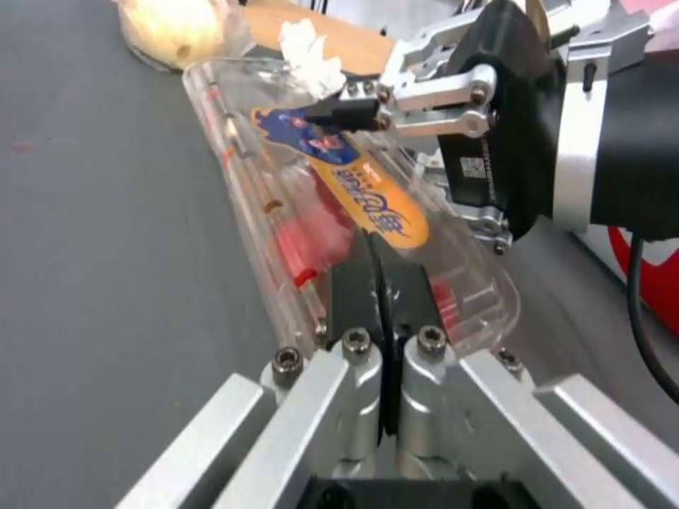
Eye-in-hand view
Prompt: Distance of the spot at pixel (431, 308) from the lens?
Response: about 104 millimetres

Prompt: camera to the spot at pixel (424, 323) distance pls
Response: about 99 millimetres

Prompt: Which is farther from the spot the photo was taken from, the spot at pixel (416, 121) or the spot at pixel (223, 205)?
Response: the spot at pixel (223, 205)

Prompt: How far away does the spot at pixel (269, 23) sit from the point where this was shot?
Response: about 466 millimetres

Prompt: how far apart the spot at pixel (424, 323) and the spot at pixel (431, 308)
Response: about 6 millimetres

